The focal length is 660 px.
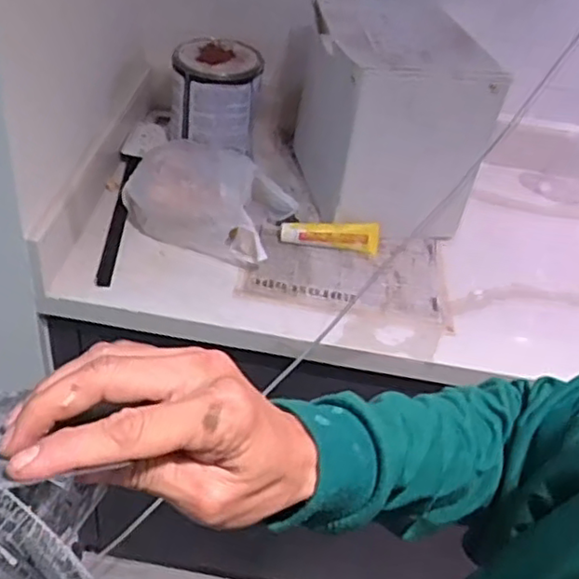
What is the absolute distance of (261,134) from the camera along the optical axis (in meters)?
1.239

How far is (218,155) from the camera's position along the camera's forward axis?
108.1cm

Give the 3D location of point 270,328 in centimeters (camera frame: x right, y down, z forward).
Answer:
(-2.7, 5.4, 93.6)

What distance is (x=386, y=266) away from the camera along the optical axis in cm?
104.4

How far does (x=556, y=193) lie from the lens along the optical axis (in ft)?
4.369

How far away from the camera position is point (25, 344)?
3.267 ft

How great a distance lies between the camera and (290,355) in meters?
0.950

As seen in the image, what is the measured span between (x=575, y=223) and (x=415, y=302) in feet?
1.461

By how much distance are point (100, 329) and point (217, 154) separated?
34.7cm

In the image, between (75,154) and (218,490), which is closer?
(218,490)

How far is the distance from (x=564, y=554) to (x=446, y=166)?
0.814 meters

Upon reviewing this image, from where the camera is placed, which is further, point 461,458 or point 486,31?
point 486,31

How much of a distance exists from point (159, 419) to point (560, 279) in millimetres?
1004

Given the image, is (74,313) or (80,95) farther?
(80,95)

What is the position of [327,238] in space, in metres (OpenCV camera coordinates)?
(0.061, -0.082, 1.067)

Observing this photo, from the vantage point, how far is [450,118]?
3.270ft

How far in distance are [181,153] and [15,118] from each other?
1.010 ft

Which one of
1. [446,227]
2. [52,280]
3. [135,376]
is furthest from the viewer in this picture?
[446,227]

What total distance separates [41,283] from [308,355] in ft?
1.270

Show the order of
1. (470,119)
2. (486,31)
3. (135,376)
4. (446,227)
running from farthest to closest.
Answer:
(486,31) > (446,227) > (470,119) > (135,376)

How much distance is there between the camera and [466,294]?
1048 millimetres

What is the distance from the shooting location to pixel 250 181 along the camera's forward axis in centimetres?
104.5

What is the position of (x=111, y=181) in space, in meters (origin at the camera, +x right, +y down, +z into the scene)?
(-0.307, -0.185, 1.116)
